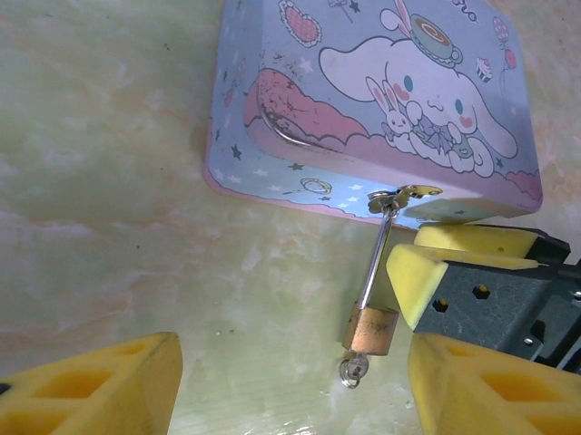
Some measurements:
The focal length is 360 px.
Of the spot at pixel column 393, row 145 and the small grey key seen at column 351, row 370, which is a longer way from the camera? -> small grey key seen at column 351, row 370
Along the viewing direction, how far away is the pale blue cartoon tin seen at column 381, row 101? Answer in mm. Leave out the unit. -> 147
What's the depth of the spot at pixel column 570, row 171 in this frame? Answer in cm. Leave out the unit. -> 39
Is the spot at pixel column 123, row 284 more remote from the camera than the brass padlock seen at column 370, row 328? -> no
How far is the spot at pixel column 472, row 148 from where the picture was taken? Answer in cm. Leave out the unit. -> 17
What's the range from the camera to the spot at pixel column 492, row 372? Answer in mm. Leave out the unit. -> 70
